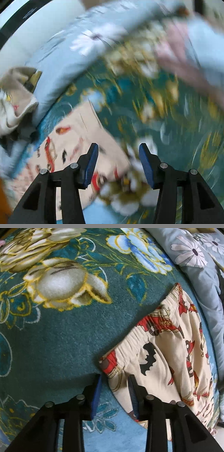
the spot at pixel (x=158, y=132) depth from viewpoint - 17 centimeters
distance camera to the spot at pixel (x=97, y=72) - 29 centimeters
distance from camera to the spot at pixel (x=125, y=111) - 21 centimeters
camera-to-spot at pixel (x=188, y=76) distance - 17 centimeters
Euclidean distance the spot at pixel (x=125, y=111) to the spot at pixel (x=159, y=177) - 16 centimeters
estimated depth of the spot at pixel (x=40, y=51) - 69 centimeters
